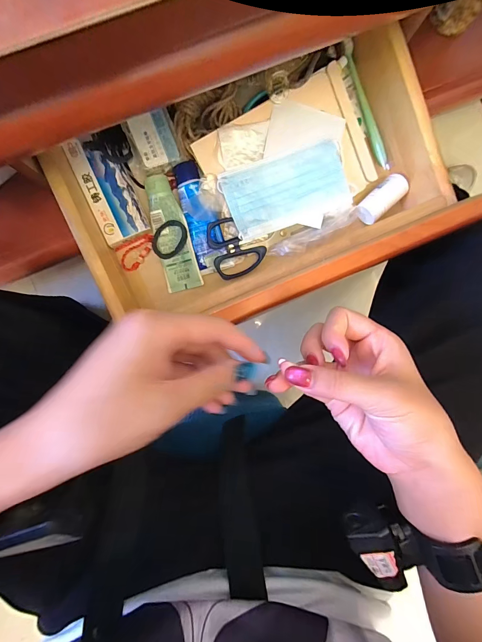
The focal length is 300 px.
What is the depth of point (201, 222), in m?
0.412
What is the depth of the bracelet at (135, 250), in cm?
43.6
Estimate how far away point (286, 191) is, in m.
0.415
